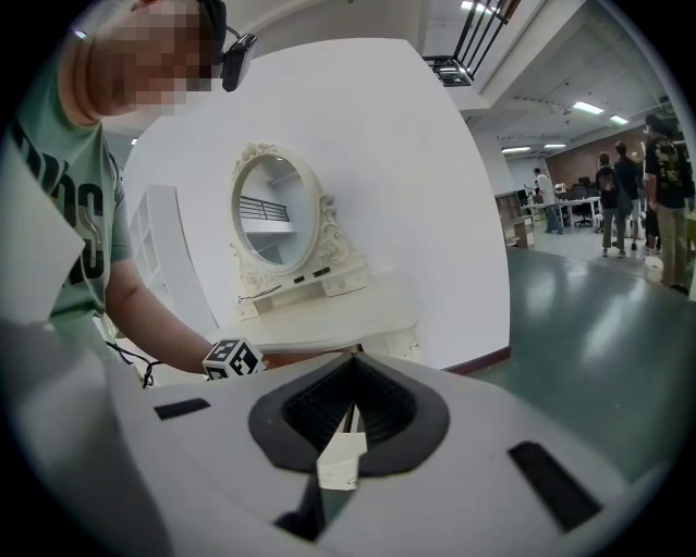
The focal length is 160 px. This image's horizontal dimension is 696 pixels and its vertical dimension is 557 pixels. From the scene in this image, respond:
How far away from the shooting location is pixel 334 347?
0.351 m

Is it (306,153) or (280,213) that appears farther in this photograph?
(280,213)

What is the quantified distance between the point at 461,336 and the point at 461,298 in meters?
0.226

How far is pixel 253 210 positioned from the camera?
30.61 inches

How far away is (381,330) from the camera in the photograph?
1.028 ft

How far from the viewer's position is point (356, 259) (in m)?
0.710

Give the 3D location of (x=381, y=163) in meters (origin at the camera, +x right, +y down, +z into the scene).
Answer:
(0.141, -0.485, 0.600)

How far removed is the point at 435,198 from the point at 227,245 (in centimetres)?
111.6

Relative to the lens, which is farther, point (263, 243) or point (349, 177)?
point (263, 243)

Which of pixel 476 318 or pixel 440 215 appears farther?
pixel 476 318

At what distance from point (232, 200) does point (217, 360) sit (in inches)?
34.08

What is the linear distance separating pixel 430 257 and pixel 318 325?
0.545 m

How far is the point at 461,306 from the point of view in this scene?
699 mm

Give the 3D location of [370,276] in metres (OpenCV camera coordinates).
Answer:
(0.099, -0.007, 0.708)

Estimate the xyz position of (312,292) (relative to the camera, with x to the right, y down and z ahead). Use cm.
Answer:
(-16.3, 6.2, 73.6)

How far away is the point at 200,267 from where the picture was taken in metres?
0.938

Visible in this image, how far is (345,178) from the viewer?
645 mm

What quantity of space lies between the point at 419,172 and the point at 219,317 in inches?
59.61

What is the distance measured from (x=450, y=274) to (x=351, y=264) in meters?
0.452

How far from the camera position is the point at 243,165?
66.7cm

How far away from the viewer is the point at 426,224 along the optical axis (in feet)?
2.090

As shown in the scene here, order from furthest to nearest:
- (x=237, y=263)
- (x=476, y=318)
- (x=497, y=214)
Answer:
1. (x=237, y=263)
2. (x=476, y=318)
3. (x=497, y=214)

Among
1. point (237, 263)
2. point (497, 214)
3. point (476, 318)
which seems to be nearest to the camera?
point (497, 214)
